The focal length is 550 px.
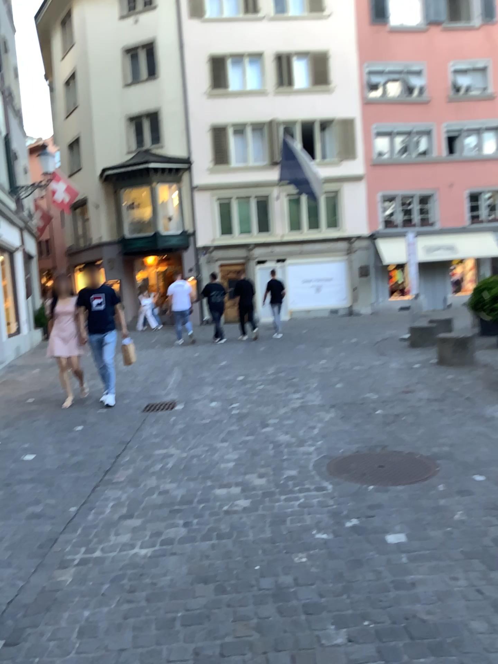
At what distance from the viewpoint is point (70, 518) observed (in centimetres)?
323

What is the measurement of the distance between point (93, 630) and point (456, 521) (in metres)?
1.79

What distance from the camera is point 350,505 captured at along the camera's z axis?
3.07 metres

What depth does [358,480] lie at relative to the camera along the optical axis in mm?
3449

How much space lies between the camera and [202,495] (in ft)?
11.2

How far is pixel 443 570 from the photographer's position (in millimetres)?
2328

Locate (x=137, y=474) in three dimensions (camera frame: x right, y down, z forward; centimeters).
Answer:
(-79, 107, 393)

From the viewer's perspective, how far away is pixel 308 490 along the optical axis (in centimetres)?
335

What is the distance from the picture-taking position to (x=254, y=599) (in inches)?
88.3

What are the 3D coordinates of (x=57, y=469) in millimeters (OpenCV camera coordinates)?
(-1439, 1092, 4145)

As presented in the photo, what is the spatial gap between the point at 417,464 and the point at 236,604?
185 cm

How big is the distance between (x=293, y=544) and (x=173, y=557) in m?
0.58

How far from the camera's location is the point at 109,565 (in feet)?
8.65

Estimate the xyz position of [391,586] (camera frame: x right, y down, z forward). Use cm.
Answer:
(58, 106, 224)

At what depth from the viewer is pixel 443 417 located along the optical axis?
4609 millimetres
